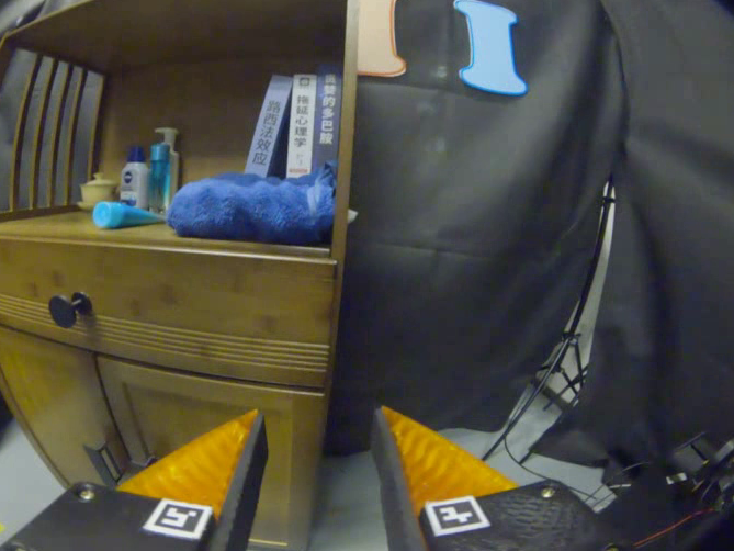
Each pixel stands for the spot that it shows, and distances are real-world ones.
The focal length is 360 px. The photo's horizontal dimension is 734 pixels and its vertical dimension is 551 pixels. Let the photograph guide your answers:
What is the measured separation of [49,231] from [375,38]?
70.2 centimetres

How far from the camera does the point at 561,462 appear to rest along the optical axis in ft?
2.88

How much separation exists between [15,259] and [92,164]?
1.367ft

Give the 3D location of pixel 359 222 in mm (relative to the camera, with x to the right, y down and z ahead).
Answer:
(-14, -120, 700)

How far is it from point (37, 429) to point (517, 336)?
3.458 feet

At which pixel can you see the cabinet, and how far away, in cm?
[161, 311], 30.8 cm

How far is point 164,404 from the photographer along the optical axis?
0.34m

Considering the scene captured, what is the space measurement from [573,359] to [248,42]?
1262 millimetres

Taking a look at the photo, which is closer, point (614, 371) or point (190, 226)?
point (190, 226)

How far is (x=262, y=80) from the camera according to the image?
579mm

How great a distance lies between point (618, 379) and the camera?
0.77 meters

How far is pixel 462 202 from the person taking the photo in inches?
27.65

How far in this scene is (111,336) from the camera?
0.31 m

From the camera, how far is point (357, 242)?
27.93 inches

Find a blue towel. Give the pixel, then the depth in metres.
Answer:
(253, 207), 0.296 metres

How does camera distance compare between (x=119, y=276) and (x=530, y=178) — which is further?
(x=530, y=178)

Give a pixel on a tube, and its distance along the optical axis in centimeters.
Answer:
(122, 215), 33.6 centimeters

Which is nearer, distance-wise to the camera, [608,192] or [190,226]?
[190,226]

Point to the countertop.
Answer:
(53, 227)

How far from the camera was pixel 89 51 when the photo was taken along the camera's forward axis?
1.227 ft

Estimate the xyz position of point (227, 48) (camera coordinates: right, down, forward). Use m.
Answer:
(-0.242, -0.492, 0.506)
